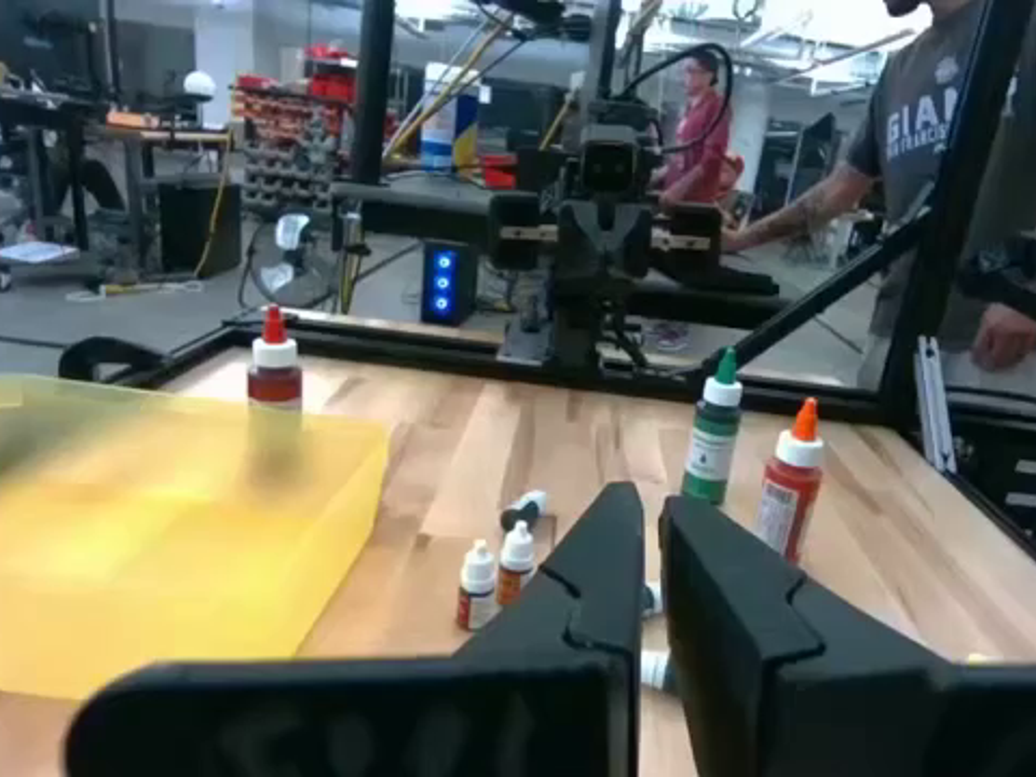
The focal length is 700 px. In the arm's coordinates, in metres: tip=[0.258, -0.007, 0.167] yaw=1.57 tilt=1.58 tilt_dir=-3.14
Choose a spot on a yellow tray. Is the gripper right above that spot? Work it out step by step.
Yellow tray: pixel (137, 525)
Where the gripper would land: below the picture
Offset right in the picture ≈ -0.222 m
Offset up in the picture ≈ 0.205 m
Picture right, in the arm's axes = (cos(yaw), sin(yaw)) = (cos(1.57), sin(1.57)) = (0.001, 1.000)
Picture up, in the arm's axes = (-sin(yaw), cos(yaw)) = (-1.000, 0.001)
Move = offset right × picture right + offset up × picture up = -0.222 × (0.001, 1.000) + 0.205 × (-1.000, 0.001) = (-0.205, -0.222) m
New position = tip + move = (0.258, -0.007) + (-0.205, -0.222) = (0.053, -0.229) m
Distance to move = √((-0.205)² + (-0.222)²) = 0.302 m
Lined up (within 0.02 m)? 0.302 ≥ 0.02, so no
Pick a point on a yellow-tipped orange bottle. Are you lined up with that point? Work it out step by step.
Yellow-tipped orange bottle: pixel (793, 475)
Where the gripper would land: below the picture
Offset right in the picture ≈ 0.114 m
Offset up in the picture ≈ 0.259 m
Picture right, in the arm's axes = (cos(yaw), sin(yaw)) = (cos(1.57), sin(1.57)) = (0.001, 1.000)
Picture up, in the arm's axes = (-sin(yaw), cos(yaw)) = (-1.000, 0.001)
Move = offset right × picture right + offset up × picture up = 0.114 × (0.001, 1.000) + 0.259 × (-1.000, 0.001) = (-0.259, 0.114) m
New position = tip + move = (0.258, -0.007) + (-0.259, 0.114) = (-0.001, 0.107) m
Distance to move = √((-0.259)² + 0.114²) = 0.283 m
Lined up (within 0.02 m)? 0.283 ≥ 0.02, so no
